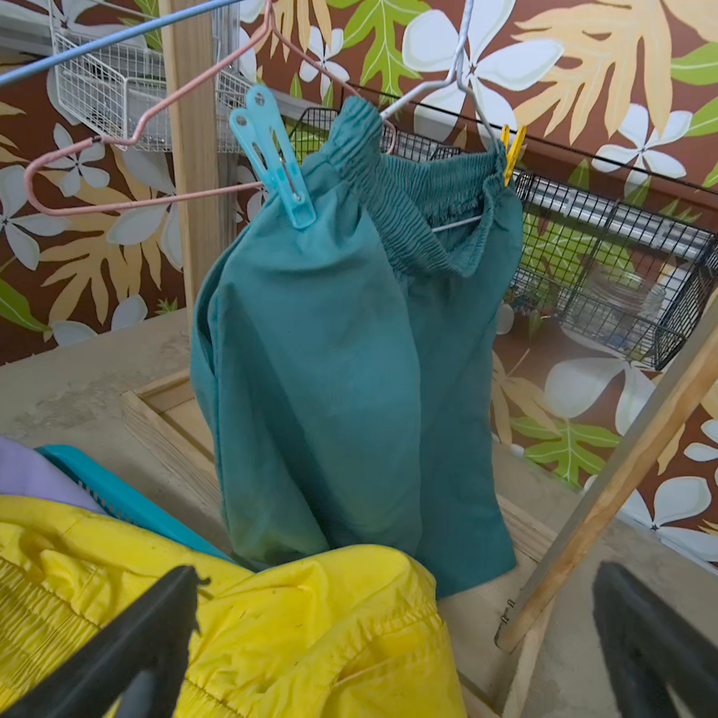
Prompt: On the image's horizontal axis, does the yellow clothespin at (518, 143) fall left or right of the light blue clothespin at (259, 128)?
A: left
B: right
Response: B

Prompt: To reach the yellow clothespin at (518, 143), which is stationary, would the light blue clothespin at (259, 128) move closer to the camera or farther from the camera?
A: closer
B: farther
Response: B

Prompt: Which vertical direction in the image takes the gripper away from the light blue clothespin at (259, 128), down or up?
A: up
B: down
Response: B

